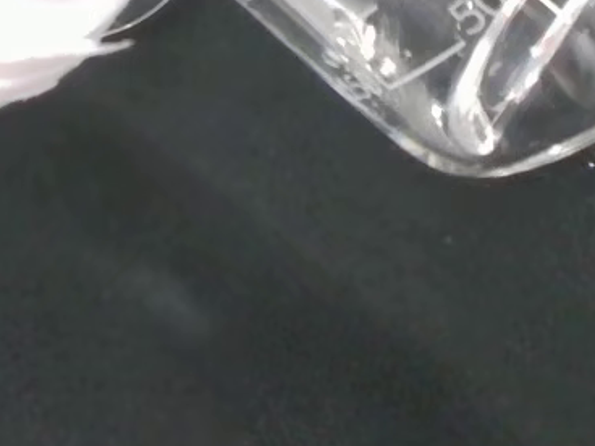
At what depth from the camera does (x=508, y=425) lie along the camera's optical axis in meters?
0.206

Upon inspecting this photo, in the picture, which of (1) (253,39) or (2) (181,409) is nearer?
(2) (181,409)

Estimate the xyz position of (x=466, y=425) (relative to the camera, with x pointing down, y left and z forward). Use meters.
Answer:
(0.041, -0.034, 0.206)

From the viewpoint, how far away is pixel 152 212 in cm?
22.0

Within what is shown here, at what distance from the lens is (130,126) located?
8.90 inches

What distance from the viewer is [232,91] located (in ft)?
0.749

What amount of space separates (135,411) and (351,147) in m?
0.075

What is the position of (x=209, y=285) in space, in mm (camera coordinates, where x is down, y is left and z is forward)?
(14, 19, 215)

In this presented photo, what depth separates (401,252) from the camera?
217 millimetres

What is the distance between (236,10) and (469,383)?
101 millimetres

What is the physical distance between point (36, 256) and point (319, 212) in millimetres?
64

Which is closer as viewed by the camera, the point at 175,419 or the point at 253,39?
the point at 175,419

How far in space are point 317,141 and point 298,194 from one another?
14mm

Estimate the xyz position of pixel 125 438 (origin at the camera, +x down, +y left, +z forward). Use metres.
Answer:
(0.045, 0.036, 0.206)

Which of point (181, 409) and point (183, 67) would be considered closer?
point (181, 409)

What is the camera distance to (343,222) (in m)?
0.219

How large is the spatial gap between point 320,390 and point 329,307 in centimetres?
1.8

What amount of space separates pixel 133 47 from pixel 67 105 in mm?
21

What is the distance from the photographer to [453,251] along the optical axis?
217mm

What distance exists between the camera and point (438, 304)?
213mm

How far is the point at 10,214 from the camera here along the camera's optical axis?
22.0cm
